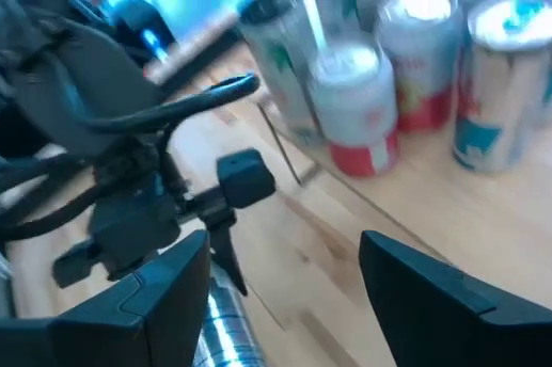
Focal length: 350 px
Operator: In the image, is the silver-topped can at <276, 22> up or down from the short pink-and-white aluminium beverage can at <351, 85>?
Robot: Up
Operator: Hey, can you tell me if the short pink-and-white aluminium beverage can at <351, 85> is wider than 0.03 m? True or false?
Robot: True
